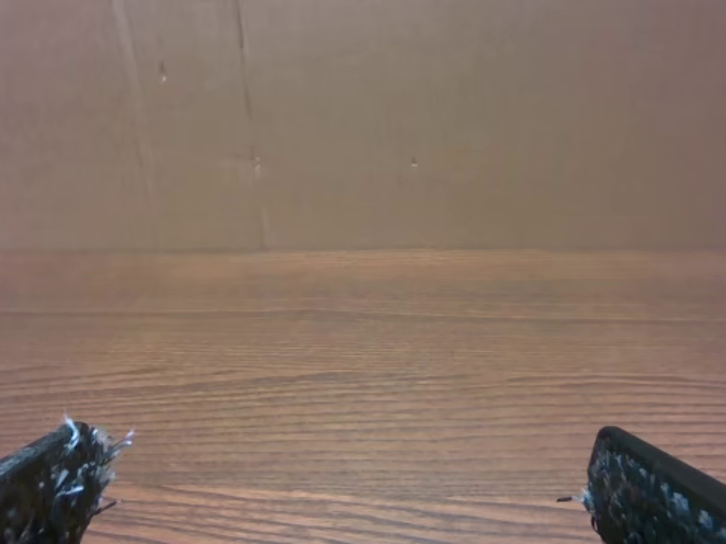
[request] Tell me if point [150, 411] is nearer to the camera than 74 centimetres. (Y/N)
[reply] Y
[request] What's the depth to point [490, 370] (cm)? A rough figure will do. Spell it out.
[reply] forty-one centimetres
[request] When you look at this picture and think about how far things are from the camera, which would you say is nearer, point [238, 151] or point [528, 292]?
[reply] point [528, 292]
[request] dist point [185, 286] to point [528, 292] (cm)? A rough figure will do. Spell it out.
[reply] thirty-eight centimetres
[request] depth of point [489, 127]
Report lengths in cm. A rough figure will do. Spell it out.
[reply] fifty-seven centimetres
